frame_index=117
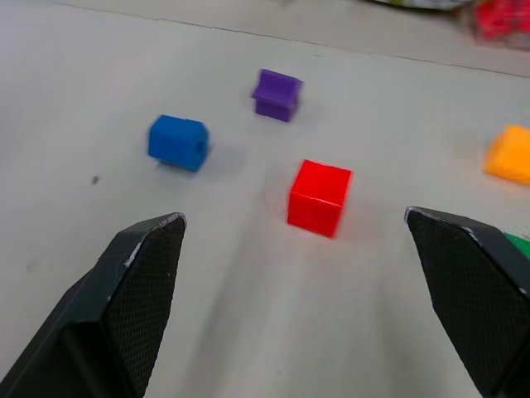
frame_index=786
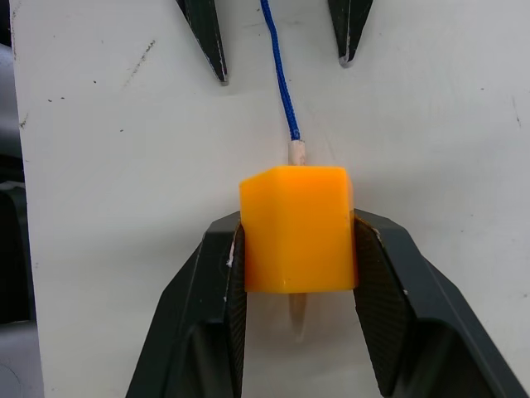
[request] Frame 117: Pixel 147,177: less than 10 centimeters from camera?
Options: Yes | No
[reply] No
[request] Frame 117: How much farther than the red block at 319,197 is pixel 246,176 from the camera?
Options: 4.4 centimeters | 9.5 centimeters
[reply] 4.4 centimeters
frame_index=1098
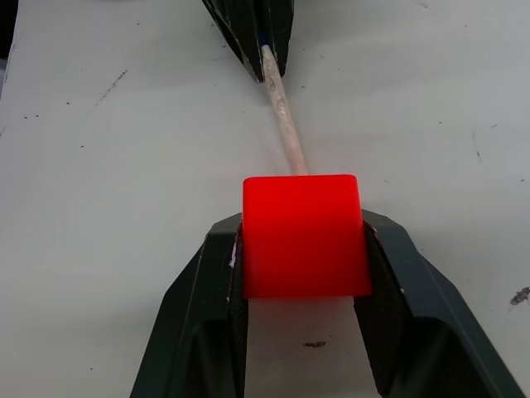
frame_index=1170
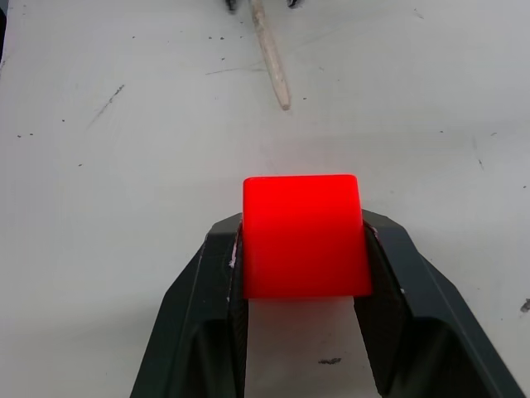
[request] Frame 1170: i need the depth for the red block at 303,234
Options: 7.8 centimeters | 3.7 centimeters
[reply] 7.8 centimeters
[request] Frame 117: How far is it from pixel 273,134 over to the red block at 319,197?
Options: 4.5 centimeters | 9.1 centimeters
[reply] 9.1 centimeters
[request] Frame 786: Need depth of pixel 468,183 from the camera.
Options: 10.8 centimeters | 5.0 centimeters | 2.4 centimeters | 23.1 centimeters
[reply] 10.8 centimeters
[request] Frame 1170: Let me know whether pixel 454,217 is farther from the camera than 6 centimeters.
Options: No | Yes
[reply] Yes
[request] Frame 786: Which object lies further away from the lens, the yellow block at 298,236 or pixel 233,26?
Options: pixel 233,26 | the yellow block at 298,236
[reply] pixel 233,26
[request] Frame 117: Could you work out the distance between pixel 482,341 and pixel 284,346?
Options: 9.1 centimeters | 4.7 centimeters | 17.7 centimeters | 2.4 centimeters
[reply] 9.1 centimeters
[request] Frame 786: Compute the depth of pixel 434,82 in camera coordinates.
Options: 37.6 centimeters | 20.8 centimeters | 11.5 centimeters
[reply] 11.5 centimeters
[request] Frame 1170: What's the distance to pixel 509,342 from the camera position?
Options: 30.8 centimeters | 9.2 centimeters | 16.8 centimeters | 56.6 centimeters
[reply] 9.2 centimeters
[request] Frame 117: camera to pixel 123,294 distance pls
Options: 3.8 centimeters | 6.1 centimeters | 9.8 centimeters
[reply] 6.1 centimeters
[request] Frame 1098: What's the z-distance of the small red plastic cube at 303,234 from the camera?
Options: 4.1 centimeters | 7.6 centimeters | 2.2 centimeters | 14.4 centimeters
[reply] 7.6 centimeters
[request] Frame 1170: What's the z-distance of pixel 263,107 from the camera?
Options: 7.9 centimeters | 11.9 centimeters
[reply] 11.9 centimeters
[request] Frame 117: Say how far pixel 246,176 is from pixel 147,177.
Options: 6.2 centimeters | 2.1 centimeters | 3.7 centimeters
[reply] 6.2 centimeters
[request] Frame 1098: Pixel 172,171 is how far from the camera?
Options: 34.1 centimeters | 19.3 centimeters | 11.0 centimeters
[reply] 11.0 centimeters
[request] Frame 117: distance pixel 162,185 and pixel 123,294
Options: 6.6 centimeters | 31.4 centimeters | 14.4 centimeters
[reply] 14.4 centimeters
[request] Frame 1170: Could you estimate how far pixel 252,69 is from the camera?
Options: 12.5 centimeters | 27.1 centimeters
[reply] 12.5 centimeters
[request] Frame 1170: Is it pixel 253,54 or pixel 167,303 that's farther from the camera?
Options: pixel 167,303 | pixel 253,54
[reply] pixel 253,54
